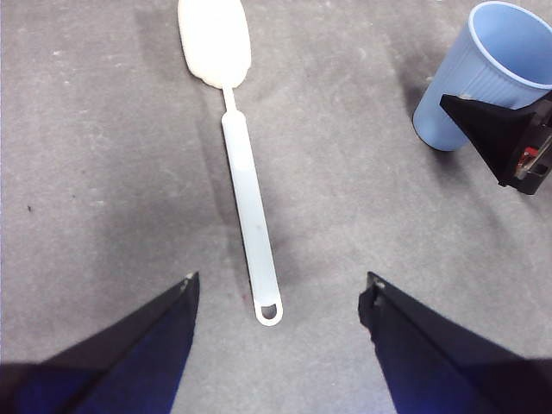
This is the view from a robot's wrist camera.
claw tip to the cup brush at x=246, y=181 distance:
18.0 centimeters
